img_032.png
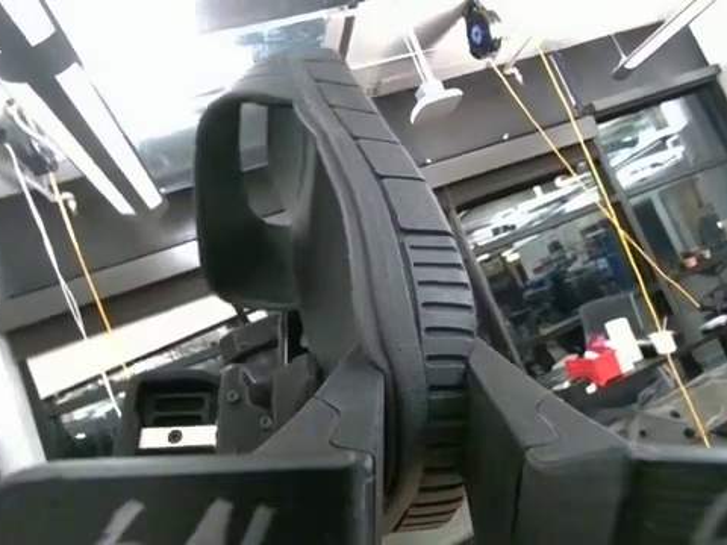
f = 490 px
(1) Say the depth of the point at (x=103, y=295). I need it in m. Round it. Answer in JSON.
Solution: {"result_m": 3.4}
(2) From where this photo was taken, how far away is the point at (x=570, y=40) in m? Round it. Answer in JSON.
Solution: {"result_m": 4.4}
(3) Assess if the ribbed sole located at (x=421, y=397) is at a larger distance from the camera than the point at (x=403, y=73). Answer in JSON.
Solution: {"result": false}
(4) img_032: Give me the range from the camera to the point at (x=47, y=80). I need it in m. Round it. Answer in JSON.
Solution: {"result_m": 1.4}
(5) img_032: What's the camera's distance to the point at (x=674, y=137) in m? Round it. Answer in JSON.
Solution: {"result_m": 4.6}
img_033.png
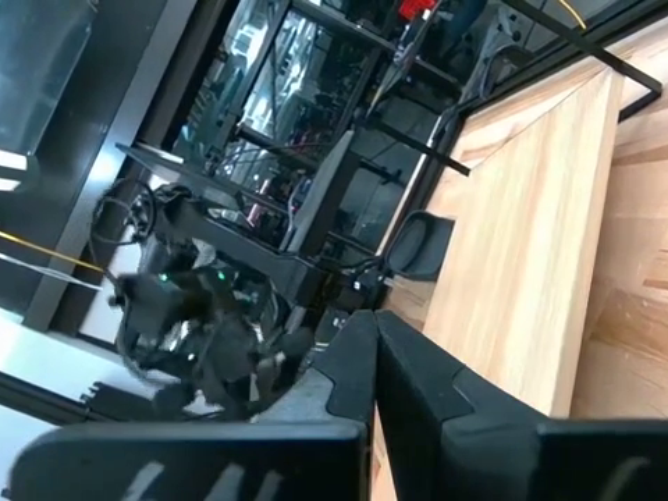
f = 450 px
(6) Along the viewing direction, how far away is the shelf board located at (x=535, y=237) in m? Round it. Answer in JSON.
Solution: {"result_m": 0.3}
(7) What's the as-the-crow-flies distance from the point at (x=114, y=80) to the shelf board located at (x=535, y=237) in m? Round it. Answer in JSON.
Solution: {"result_m": 4.0}
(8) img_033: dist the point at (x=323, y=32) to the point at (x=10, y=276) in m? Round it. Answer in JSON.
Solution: {"result_m": 3.3}
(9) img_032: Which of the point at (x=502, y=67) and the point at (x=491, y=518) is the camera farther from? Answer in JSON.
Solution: {"result": "point at (x=502, y=67)"}
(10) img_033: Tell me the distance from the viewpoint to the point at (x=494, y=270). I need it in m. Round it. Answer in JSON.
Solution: {"result_m": 0.4}
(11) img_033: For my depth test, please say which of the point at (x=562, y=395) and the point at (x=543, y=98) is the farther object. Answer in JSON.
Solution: {"result": "point at (x=543, y=98)"}
